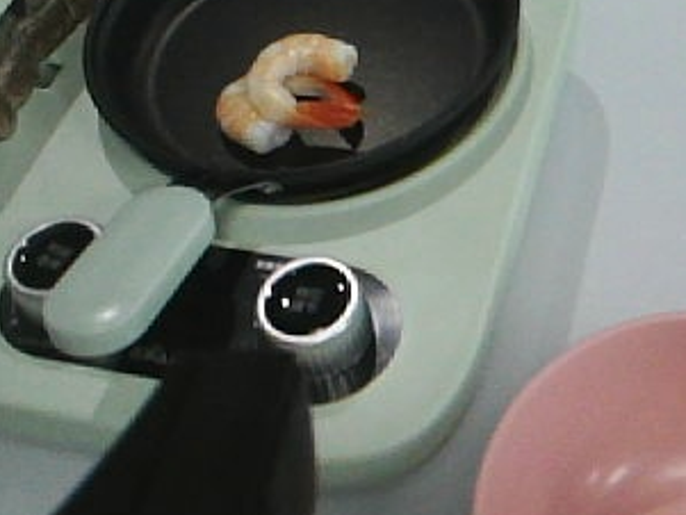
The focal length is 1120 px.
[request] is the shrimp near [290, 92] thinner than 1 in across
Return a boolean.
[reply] False
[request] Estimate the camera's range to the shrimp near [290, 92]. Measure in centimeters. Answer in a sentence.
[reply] Relative to the camera, the shrimp near [290, 92] sits at a depth of 41.7 cm.
